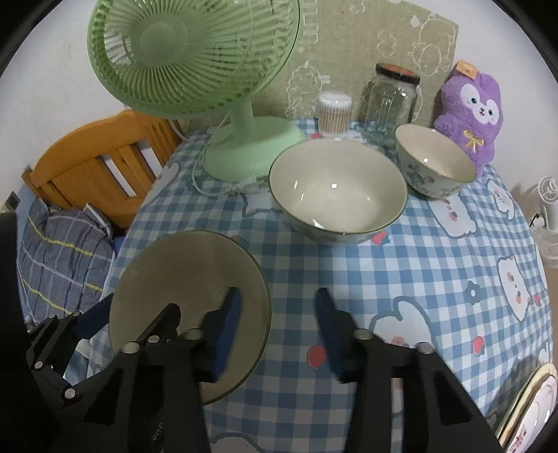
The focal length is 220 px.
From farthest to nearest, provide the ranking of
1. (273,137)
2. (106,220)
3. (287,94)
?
(106,220), (287,94), (273,137)

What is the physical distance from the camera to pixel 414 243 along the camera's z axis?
21.0 cm

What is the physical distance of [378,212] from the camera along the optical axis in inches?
7.64

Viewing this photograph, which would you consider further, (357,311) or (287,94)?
(287,94)

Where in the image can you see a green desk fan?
[195, 56]

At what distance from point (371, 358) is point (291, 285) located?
141 millimetres

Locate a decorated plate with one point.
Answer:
(534, 408)

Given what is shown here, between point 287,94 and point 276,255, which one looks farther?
point 287,94

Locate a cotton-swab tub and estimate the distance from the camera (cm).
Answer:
(334,112), 28.1 cm

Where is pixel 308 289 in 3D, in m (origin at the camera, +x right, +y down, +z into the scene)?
(0.029, 0.047, 0.197)

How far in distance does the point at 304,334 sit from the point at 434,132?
325 mm

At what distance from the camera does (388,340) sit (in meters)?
0.160

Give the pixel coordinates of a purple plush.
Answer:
[469,115]

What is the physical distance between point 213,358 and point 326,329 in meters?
0.052

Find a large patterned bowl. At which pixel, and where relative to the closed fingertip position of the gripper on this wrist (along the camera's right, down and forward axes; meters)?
(337,190), offset (0.063, -0.089, 0.092)

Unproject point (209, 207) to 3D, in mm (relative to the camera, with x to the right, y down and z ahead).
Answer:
(-87, -40, 262)

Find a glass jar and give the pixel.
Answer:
(392, 101)

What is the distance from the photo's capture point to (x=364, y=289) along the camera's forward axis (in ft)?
0.625

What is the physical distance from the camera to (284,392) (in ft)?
0.482

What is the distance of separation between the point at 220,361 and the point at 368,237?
0.135m

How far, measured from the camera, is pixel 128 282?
0.140 metres

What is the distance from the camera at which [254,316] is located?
0.119m

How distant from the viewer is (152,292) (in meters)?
0.153
